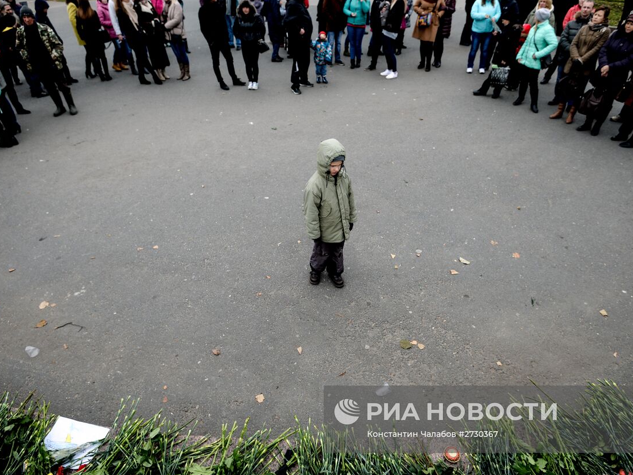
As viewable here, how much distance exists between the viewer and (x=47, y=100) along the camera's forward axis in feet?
32.6

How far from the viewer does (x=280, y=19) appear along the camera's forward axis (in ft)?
38.6

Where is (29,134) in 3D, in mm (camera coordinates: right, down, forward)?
(-5542, -1979, 8401)

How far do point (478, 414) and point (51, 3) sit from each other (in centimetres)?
2761

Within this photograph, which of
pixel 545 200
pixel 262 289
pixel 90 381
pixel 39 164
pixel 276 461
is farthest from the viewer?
pixel 39 164

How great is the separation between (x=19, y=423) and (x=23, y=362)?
1037 millimetres

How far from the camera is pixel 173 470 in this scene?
3.06m

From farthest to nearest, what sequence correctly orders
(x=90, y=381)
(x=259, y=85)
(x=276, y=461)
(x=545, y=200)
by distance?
(x=259, y=85), (x=545, y=200), (x=90, y=381), (x=276, y=461)

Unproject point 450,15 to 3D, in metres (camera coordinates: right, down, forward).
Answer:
(3.65, -6.01, 11.63)

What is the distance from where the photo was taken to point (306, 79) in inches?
401

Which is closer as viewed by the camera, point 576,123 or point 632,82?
point 632,82

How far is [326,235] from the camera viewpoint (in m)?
4.43

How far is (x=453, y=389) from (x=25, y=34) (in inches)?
370

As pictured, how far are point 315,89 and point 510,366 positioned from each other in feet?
26.0

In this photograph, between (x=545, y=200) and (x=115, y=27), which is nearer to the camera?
(x=545, y=200)

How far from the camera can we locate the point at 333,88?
1017 centimetres

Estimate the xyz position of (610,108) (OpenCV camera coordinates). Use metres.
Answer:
(5.05, -2.20, 7.29)

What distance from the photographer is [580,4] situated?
8.14 meters

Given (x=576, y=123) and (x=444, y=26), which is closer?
(x=576, y=123)

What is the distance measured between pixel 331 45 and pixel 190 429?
9.18 metres

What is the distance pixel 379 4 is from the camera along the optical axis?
1001cm

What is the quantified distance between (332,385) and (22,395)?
2.78 meters

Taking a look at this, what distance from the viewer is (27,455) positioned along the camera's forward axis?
307 centimetres
